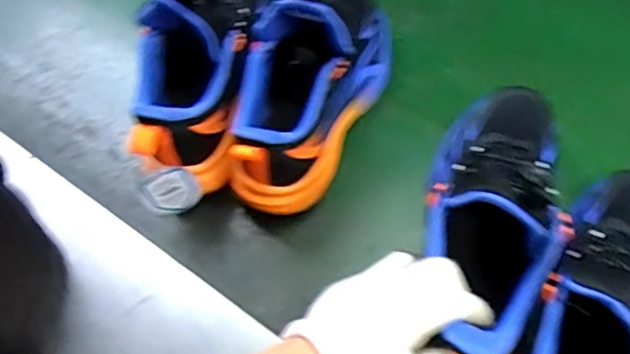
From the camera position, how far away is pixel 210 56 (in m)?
0.461

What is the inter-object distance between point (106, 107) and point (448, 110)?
0.325m

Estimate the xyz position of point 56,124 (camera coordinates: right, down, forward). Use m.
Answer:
(-0.250, -0.051, 0.577)

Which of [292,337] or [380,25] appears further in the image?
[380,25]

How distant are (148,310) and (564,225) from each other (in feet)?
1.026

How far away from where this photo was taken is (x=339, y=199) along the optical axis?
1.670ft

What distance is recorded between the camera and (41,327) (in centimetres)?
44.3

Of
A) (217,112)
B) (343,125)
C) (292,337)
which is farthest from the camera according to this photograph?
(343,125)

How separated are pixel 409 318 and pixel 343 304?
43mm

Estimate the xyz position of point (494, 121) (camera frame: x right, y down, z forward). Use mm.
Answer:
(151, -47, 483)

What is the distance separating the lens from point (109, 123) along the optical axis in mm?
552

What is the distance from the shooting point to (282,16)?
44.5cm

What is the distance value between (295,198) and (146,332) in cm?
15.3

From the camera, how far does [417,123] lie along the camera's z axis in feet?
1.764

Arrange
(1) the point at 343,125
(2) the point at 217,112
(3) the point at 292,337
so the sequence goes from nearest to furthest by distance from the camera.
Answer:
(3) the point at 292,337 → (2) the point at 217,112 → (1) the point at 343,125

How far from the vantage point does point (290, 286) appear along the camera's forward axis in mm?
489

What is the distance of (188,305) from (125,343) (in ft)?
0.173

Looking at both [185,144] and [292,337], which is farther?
[185,144]

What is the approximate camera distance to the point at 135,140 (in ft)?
1.392

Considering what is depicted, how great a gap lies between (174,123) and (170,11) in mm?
87

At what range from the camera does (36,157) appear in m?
0.545

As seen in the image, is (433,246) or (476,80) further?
(476,80)

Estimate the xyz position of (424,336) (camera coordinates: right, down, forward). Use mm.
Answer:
(66, 96, 353)
